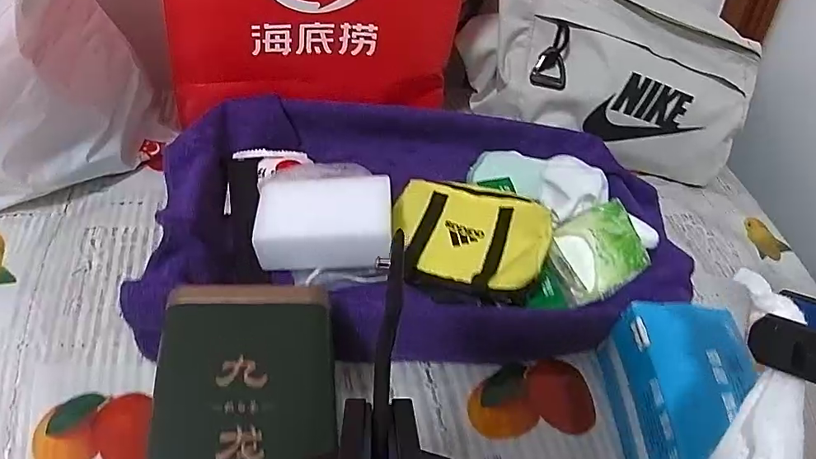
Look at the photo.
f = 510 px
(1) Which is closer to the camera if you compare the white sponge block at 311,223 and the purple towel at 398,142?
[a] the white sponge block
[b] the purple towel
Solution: [a] the white sponge block
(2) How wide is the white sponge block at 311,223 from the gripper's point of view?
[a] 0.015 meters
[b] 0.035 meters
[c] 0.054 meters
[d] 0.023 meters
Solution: [c] 0.054 meters
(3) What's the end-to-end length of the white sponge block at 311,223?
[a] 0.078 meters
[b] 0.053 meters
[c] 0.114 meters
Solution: [a] 0.078 meters
